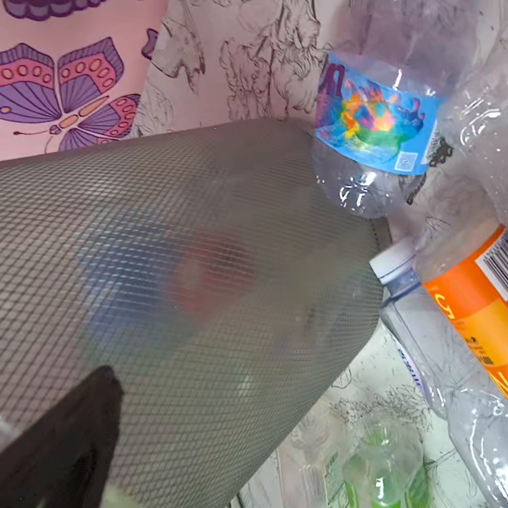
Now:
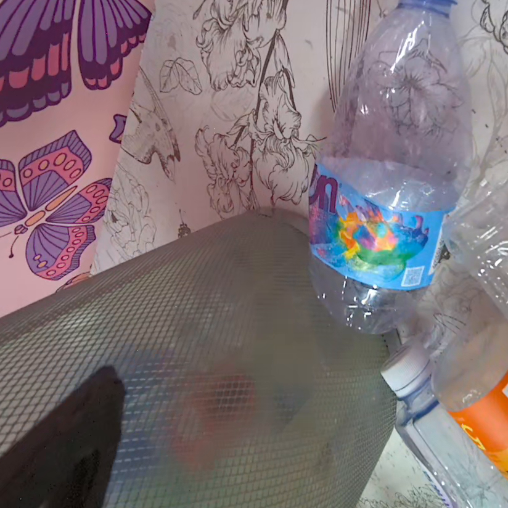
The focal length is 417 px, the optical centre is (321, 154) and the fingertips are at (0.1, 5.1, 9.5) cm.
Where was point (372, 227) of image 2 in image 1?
[372, 107]
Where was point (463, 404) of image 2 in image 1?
[437, 273]
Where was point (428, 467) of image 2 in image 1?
[402, 344]
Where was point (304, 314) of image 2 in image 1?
[303, 200]
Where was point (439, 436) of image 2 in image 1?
[415, 315]
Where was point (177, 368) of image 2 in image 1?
[184, 225]
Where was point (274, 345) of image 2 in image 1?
[273, 223]
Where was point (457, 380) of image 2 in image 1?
[434, 255]
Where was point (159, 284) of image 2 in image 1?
[175, 152]
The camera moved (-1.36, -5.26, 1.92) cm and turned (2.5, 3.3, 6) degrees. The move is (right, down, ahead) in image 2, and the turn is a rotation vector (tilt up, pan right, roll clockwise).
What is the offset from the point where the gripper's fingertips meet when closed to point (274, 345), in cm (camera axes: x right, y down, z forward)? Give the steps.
In image 1: (273, 223)
Lens distortion: small, but non-square pixels can throw off triangulation
Depth by eye ≈ 24.1 cm
Right of the camera ≈ -2.7 cm
Down from the camera ≈ 10.3 cm
From the fingertips = (right, down, depth) - fingertips = (-2.7, 10.3, 24.1) - (0.1, 5.1, 9.5) = (-2.8, 5.2, 14.6) cm
Between the fingers? no
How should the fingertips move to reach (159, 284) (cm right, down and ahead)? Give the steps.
In image 1: (175, 152)
Lens distortion: small, but non-square pixels can throw off triangulation
Depth by eye ≈ 24.3 cm
Right of the camera ≈ -9.4 cm
Down from the camera ≈ 7.1 cm
From the fingertips = (right, down, depth) - fingertips = (-9.4, 7.1, 24.3) - (0.1, 5.1, 9.5) = (-9.5, 2.0, 14.8) cm
Between the fingers? no
